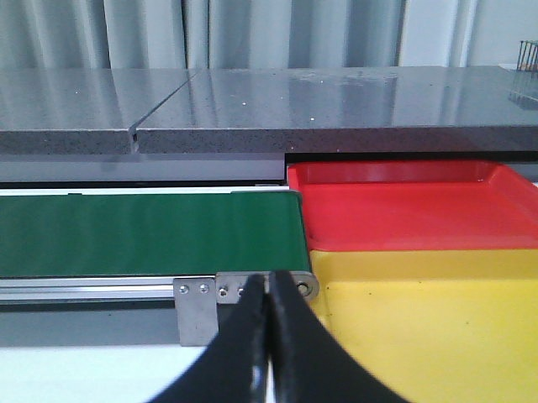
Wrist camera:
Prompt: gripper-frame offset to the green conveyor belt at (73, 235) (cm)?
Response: Left: 18.2 cm / down: 10.1 cm / forward: 24.6 cm.

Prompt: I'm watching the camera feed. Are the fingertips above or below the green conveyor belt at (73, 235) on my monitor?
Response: Below.

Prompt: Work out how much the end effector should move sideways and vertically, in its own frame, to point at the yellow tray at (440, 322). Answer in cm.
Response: Right: 14.8 cm / down: 16.6 cm.

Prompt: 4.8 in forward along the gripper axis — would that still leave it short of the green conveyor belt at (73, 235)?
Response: Yes.

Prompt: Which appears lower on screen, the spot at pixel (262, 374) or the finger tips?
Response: The spot at pixel (262, 374).

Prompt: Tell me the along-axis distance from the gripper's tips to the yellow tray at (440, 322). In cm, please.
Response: 20.6 cm.

